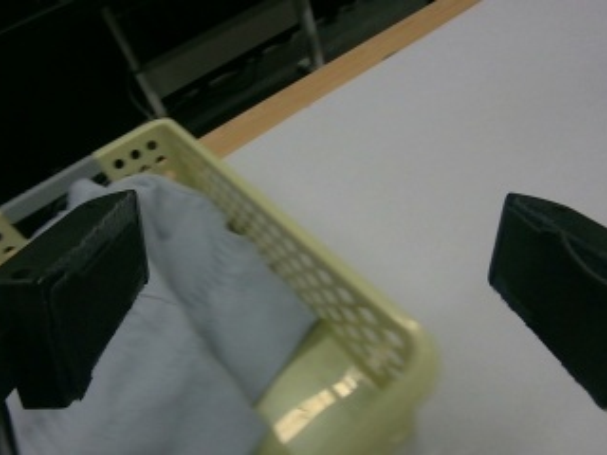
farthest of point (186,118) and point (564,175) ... point (186,118)
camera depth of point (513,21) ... 47 centimeters
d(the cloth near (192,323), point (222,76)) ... 214 centimeters
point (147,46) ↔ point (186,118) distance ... 45 centimeters
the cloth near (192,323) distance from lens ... 27 centimeters
